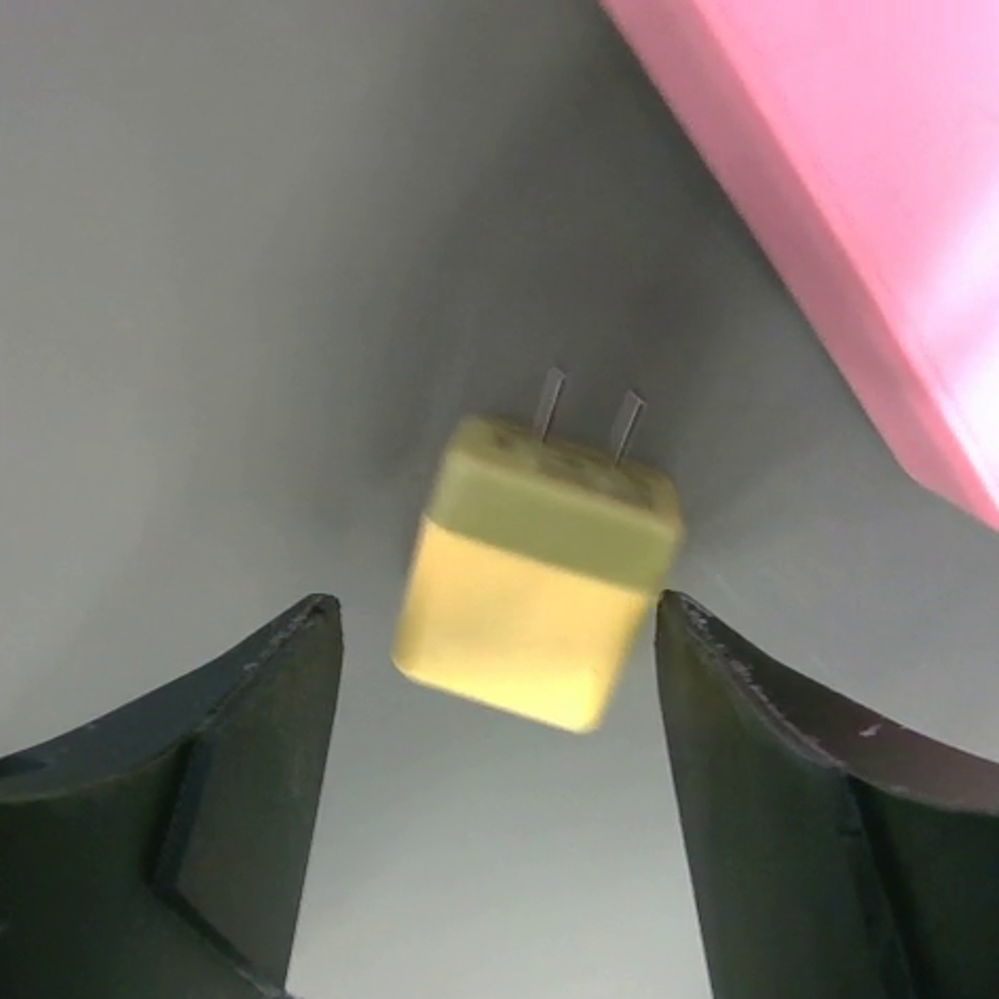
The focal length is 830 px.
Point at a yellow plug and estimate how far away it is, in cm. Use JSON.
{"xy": [548, 543], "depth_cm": 13.6}
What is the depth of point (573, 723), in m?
0.149
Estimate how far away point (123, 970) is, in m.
0.070
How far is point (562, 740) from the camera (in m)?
0.180
